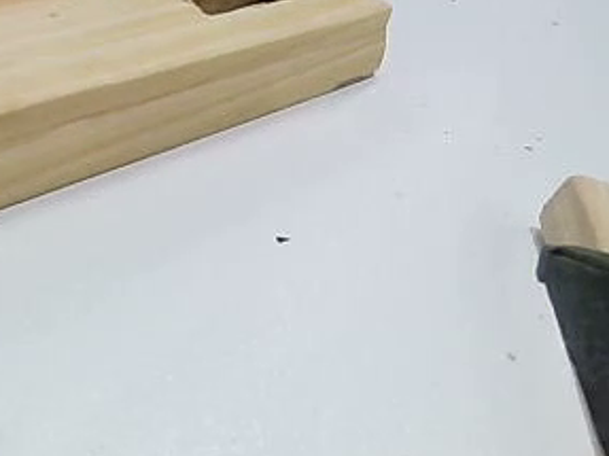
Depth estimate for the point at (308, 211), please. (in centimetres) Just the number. 16.7
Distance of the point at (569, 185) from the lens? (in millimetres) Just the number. 174
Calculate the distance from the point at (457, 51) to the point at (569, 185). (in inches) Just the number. 4.2
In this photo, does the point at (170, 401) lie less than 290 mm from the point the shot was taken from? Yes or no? Yes.
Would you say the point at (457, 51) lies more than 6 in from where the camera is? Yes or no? Yes.
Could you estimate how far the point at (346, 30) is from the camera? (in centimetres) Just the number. 20.2
